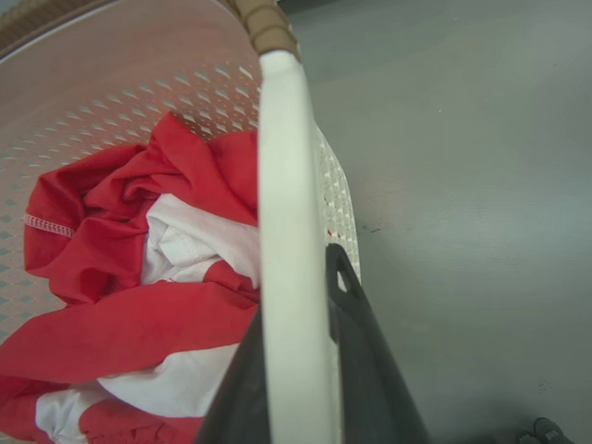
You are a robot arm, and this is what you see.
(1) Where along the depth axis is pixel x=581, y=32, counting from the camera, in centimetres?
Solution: 26.9
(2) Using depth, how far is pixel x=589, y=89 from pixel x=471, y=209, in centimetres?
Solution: 15.7
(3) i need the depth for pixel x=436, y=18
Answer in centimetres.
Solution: 31.2
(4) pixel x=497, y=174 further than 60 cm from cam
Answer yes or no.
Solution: No.
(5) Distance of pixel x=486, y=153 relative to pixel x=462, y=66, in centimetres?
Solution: 9.2
